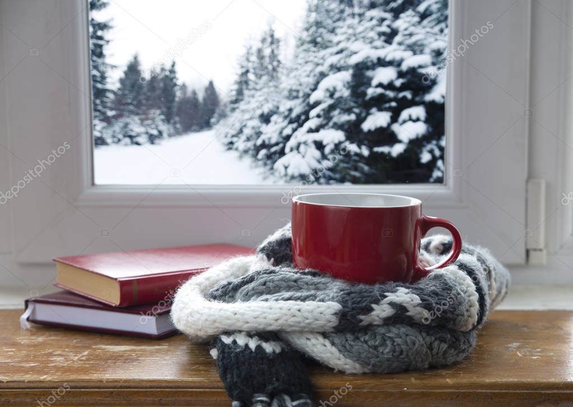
How far apart, point to point, are the red ceramic cup seen at x=364, y=235 and the red hardcover book seen at x=140, y=272?
Roughly 22.3 cm.
How far back from the lens is the spot at x=445, y=129?
Roughly 92.7 cm.
Tell me how far into the scene the red hardcover book seen at x=140, y=272 sits, measured from the camera.
Roughly 74.9 cm.
What's the distance between the spot at x=226, y=327 and the spot at x=383, y=74?
Roughly 41.4 cm.
